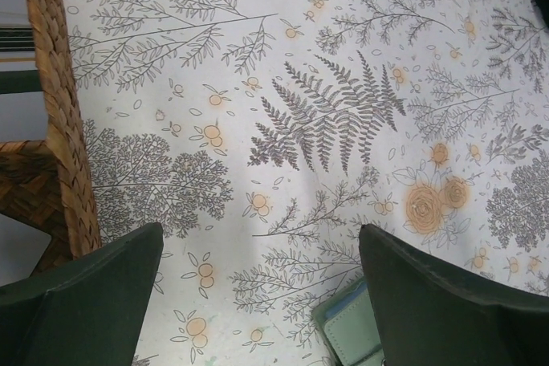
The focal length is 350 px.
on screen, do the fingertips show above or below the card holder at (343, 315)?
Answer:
above
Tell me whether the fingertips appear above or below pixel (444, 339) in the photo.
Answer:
above
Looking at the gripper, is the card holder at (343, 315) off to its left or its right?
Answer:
right
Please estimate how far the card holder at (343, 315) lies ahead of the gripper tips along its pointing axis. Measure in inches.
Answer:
0.2 inches
